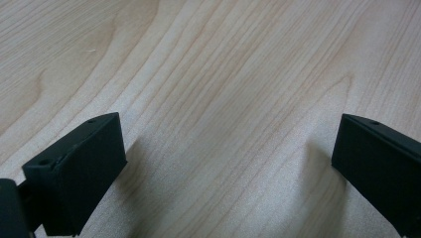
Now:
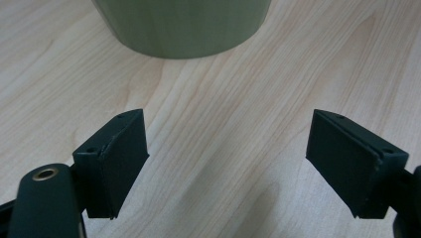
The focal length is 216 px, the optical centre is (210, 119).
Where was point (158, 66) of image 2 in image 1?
[153, 0]
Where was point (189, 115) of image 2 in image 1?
[192, 58]
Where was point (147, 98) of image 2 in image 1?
[138, 36]
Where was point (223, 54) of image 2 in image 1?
out of view
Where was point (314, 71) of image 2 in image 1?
[353, 12]
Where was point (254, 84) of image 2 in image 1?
[277, 25]
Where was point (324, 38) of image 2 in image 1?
out of view
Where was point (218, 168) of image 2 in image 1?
[230, 123]
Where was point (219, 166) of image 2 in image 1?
[232, 121]
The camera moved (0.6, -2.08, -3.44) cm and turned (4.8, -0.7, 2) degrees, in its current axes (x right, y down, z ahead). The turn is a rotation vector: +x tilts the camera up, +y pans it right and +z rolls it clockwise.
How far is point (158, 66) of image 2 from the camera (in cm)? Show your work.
Match in image 1: (153, 0)
Lens distortion: small
With the camera's turn undone = (153, 0) rotated by (-4.8, 0.7, -2) degrees = (154, 25)
Disparity in y = 25 - 66 = -41 px
Pixels from centre = 25 - 119 = -94 px
Depth = (focal length · move down - pixels from centre · move ahead) / disparity = (216 · (-2.08) - (-94) · (-3.44)) / (-41) = (-449.28 - 323.36) / (-41) = -772.64 / (-41) = 18.8 cm
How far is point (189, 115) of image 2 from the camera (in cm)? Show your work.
Match in image 1: (192, 58)
Lens distortion: small
With the camera's turn undone = (192, 58) rotated by (-4.8, 0.7, -2) degrees = (193, 78)
Disparity in y = 78 - 115 = -37 px
Pixels from centre = 78 - 119 = -41 px
Depth = (focal length · move down - pixels from centre · move ahead) / disparity = (216 · (-2.08) - (-41) · (-3.44)) / (-37) = (-449.28 - 141.04) / (-37) = -590.32 / (-37) = 16.0 cm
